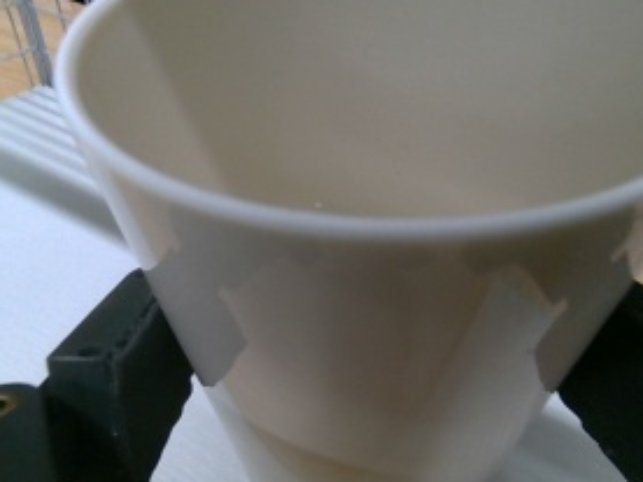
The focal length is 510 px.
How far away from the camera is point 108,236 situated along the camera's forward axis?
0.680 feet

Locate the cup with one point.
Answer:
(401, 238)

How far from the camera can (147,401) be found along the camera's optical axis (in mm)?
71

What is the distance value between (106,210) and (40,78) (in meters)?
0.161

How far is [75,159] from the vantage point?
0.248m

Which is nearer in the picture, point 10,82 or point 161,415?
point 161,415

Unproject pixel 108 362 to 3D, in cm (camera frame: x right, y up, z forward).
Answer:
(-2.7, -1.5, 6.4)

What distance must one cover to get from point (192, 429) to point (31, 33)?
275 mm

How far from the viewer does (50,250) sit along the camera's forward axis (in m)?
0.200

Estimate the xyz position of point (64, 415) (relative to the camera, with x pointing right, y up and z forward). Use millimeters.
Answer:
(-34, -23, 65)

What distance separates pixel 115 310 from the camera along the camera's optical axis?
7.5 centimetres

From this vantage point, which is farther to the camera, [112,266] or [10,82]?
[10,82]

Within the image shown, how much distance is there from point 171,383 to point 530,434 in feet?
0.388

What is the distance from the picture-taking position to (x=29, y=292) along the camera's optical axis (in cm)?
18.2

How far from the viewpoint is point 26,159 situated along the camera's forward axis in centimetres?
24.6

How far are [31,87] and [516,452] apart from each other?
34.6 cm

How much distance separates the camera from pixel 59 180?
234 mm

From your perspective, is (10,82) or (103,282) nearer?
(103,282)
